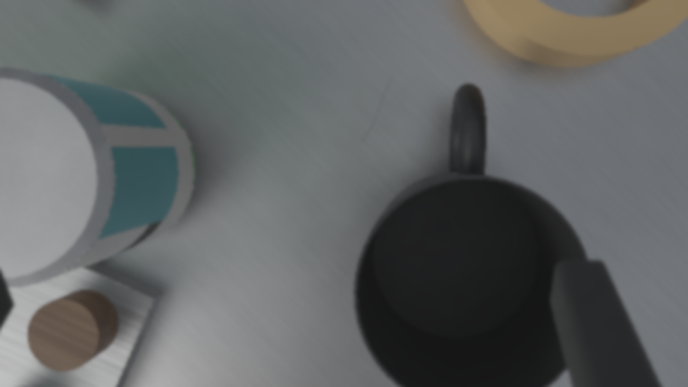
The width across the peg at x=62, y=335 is 3.1 centimetres.
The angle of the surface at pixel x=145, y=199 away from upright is 0°.
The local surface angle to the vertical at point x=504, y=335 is 2°.
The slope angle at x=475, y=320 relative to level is 0°.
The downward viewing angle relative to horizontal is 84°.
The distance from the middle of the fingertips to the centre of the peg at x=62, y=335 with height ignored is 13.9 centimetres.
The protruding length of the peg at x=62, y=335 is 2.4 centimetres.
